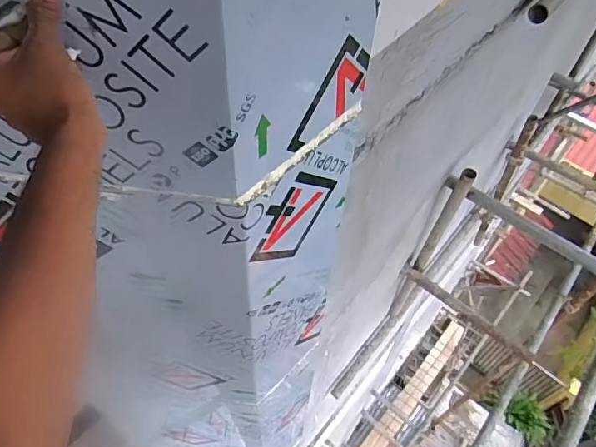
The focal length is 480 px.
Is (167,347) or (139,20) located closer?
(139,20)

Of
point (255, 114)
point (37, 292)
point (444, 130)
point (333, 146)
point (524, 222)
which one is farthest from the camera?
point (524, 222)

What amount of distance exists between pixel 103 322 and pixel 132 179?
63.45 inches

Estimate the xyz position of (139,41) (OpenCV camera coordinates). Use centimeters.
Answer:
(-13.4, -15.4, 40.7)

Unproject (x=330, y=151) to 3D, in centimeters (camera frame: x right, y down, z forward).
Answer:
(4.6, -10.4, 69.0)

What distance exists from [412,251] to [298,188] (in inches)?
60.00

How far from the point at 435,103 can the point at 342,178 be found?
48.1cm

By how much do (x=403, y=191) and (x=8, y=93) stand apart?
3.686 ft

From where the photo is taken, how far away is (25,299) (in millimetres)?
277

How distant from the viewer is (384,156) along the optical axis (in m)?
1.039

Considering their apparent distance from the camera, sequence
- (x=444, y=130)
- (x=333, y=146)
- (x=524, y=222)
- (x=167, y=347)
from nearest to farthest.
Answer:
(x=333, y=146), (x=444, y=130), (x=524, y=222), (x=167, y=347)

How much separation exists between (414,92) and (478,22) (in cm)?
24.8

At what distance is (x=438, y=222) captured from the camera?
194.1cm

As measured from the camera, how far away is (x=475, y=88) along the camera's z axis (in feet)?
4.633

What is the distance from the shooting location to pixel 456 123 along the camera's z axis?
1421 mm

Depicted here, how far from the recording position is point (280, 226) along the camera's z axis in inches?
27.80

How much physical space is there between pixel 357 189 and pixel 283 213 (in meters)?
0.348

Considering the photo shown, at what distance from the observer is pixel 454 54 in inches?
40.90

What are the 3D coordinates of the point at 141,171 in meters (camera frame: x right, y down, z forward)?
(-0.177, -0.058, 0.540)

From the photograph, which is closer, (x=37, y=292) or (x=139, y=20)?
(x=37, y=292)

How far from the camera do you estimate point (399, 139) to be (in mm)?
1062

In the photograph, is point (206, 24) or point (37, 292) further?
point (206, 24)

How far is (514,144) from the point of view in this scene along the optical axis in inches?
105.87
